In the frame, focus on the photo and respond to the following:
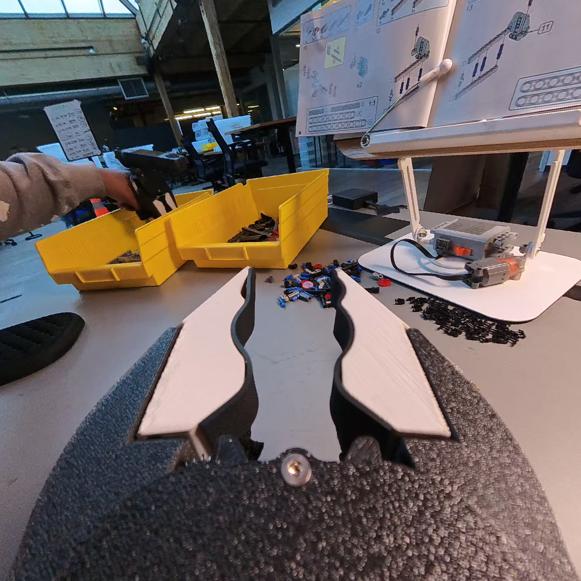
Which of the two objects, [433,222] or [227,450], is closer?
[227,450]

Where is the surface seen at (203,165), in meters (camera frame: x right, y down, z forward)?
(-1.374, -1.987, 4.365)

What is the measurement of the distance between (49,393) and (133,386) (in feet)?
1.03

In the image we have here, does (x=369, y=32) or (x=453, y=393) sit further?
(x=369, y=32)

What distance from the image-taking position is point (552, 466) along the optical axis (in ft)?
0.48

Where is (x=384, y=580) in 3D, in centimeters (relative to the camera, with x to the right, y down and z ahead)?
(1.4, 4.3, 3.7)

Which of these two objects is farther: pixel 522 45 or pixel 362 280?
pixel 362 280

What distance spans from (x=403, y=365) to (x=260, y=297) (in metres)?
0.31

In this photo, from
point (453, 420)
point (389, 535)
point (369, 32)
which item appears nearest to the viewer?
point (389, 535)

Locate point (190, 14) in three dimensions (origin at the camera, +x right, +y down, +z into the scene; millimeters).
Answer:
(-1787, -4940, 5009)

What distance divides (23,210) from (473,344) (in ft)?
2.10

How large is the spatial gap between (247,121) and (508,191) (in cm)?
355.6

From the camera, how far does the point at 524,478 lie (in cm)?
5.2

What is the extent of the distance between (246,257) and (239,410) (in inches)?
14.63

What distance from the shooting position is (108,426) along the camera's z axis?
63mm

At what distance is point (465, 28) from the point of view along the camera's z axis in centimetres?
23.6

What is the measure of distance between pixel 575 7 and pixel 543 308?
0.23 m

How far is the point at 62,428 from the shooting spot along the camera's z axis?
9.50 inches

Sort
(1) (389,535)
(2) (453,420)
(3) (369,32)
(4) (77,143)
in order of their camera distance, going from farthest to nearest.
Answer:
(4) (77,143), (3) (369,32), (2) (453,420), (1) (389,535)

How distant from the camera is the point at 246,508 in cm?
4.5

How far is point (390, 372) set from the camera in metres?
0.08

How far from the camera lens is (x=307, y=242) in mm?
518

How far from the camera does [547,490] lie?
0.14 meters
